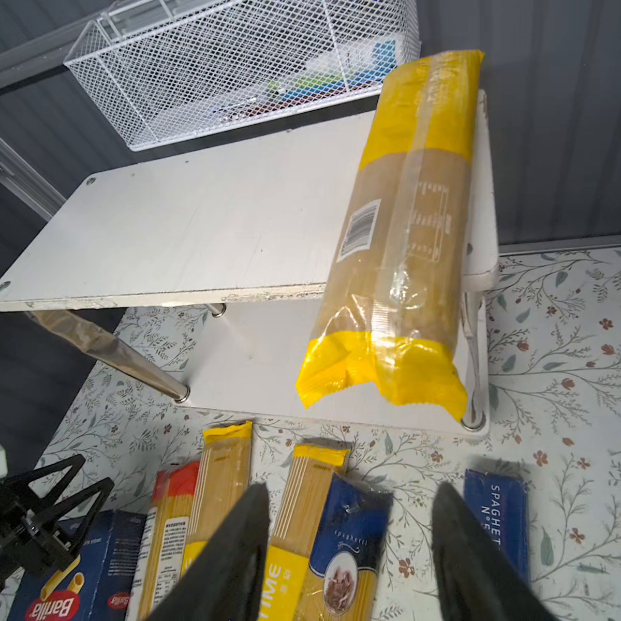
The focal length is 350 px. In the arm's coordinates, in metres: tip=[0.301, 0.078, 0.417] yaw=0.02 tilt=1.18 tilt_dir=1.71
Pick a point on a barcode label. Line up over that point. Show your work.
Barcode label: pixel (358, 230)
Going straight down, the gripper lands at: (449, 583)
Error right in the picture ≈ 0.001 m
Error up in the picture ≈ 0.136 m
Picture right, in the arm's axes = (cos(yaw), sin(yaw)) = (cos(0.02), sin(0.02)) = (1.000, 0.020)
Picture up, in the arm's axes = (-sin(yaw), cos(yaw)) = (-0.020, 1.000)
Move = error right × picture right + error up × picture up = 0.001 × (1.000, 0.020) + 0.136 × (-0.020, 1.000) = (-0.002, 0.136) m
Target = tip + move = (0.301, 0.078) + (-0.002, 0.136) = (0.299, 0.214) m
Distance to move = √((-0.002)² + 0.136²) = 0.136 m
Lined up to begin with (within 0.02 m)? 0.136 ≥ 0.02, so no
